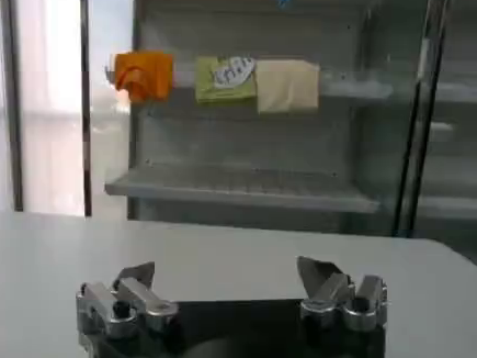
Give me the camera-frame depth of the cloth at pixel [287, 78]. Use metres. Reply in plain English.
The distance from the camera to the cloth at pixel [287, 78] is 1.111 m.

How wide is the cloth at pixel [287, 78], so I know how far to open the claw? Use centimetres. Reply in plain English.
The cloth at pixel [287, 78] has a width of 18.8 cm.

